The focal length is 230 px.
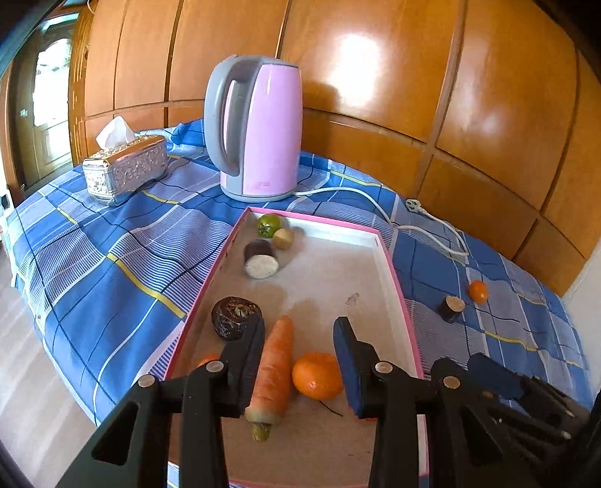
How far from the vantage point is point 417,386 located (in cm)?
6.6

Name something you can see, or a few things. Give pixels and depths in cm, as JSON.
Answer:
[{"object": "small brownish fruit", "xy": [284, 239], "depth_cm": 28.0}, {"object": "pink kettle", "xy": [262, 130], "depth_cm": 31.5}, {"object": "pink-rimmed tray", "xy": [387, 263], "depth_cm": 26.2}, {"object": "carrot", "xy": [275, 368], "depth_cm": 14.1}, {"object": "green tomato", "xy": [268, 225], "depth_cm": 28.8}, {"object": "silver tissue box", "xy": [126, 168], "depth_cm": 32.7}]

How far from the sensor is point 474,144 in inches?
15.06

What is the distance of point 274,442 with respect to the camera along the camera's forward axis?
11.6cm

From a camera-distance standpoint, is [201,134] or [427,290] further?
[201,134]

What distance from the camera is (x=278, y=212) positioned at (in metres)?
0.314

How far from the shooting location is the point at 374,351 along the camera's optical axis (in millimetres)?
85

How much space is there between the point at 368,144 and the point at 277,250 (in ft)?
1.172

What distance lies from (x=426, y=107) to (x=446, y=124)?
57 mm

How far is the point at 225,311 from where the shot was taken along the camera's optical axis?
0.176m

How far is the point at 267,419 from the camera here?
0.377 feet

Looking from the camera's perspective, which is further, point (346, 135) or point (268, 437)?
point (346, 135)

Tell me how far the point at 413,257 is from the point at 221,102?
353 mm

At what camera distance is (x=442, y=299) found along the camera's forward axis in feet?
0.914

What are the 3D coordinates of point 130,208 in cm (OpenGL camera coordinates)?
(-29.2, 6.7, -32.2)

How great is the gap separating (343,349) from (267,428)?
0.280 ft

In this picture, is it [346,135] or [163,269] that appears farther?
[346,135]

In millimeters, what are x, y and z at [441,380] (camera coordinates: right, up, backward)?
(52, -49, -62)
